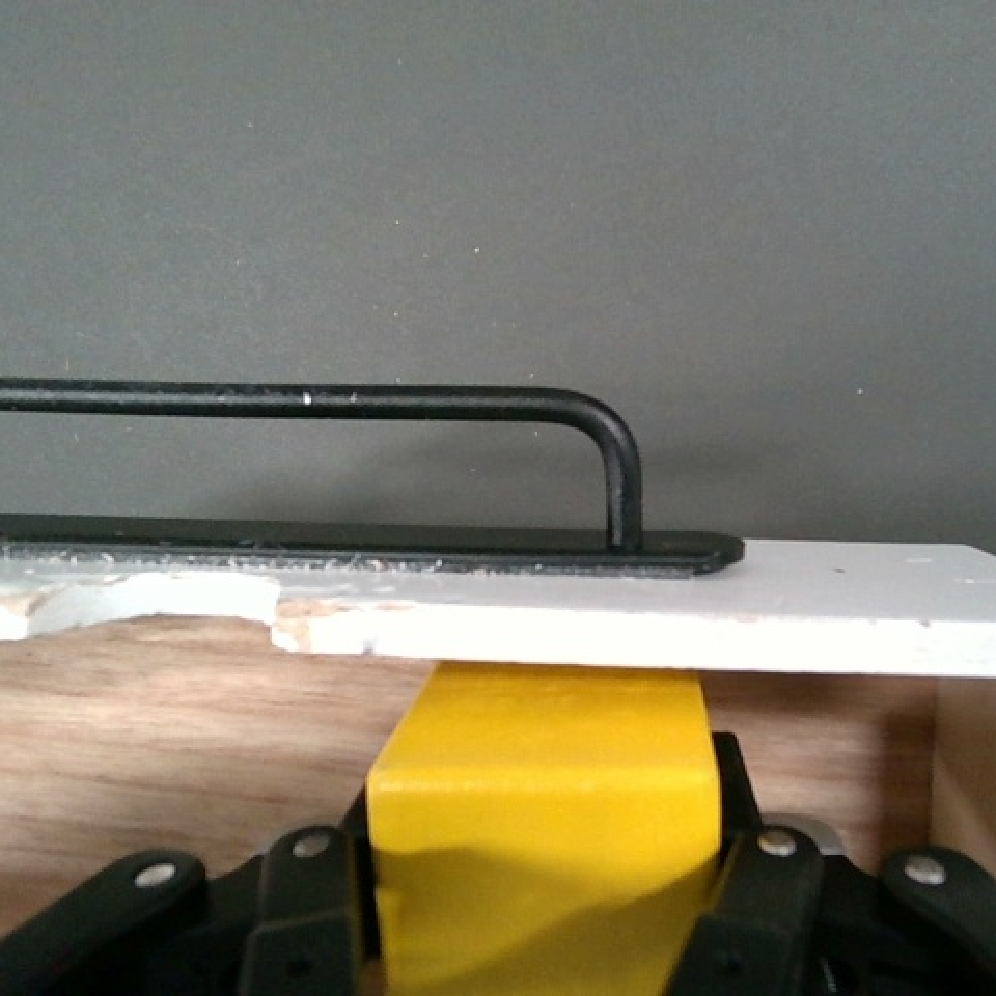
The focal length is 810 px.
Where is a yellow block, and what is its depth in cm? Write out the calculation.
Location: (546, 797)
Opposite edges: (372, 830), (718, 830)
Span in the image = 718 - 372 = 346 px
Actual span ~ 4.7 cm
Depth = focal length * actual span / span in the image = 810 * 4.7 / 346 = 11.0 cm
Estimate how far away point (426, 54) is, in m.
0.29
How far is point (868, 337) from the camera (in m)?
0.30
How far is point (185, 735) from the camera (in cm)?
19.3
